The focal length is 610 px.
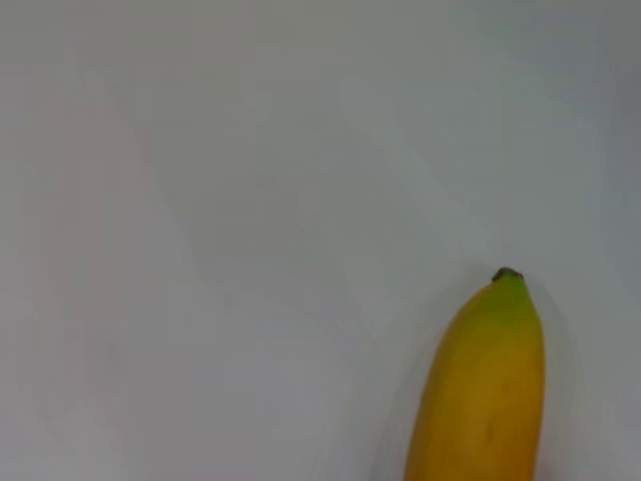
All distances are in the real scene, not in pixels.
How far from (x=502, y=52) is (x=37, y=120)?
218mm

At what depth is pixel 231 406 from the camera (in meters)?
0.220

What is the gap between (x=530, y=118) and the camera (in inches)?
9.79

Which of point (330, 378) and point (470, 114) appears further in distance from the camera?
point (470, 114)

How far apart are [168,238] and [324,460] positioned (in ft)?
0.360

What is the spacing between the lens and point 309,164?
10.18 inches

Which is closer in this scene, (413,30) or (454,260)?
(454,260)

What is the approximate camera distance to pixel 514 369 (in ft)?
0.615

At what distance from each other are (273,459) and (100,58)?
21.3 cm

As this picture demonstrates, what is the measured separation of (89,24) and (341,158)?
6.35 inches

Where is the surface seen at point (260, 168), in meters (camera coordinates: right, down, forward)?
(-0.023, -0.032, 0.262)

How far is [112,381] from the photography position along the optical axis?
0.233 metres

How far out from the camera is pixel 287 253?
0.242 meters

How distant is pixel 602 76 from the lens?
0.251 metres

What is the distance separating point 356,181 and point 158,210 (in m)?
0.085

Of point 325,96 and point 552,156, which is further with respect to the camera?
point 325,96

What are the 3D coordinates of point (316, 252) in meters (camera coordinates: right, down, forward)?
(0.001, 0.003, 0.240)

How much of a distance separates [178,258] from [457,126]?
0.416 ft

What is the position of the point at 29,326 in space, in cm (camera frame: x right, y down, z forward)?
(-11.5, 3.4, 24.9)

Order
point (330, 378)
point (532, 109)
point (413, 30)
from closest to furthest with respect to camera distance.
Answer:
point (330, 378), point (532, 109), point (413, 30)

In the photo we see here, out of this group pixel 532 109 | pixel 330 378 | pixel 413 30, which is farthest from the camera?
pixel 413 30

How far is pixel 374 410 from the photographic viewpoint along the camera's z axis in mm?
211

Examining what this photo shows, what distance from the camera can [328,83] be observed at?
0.275 metres
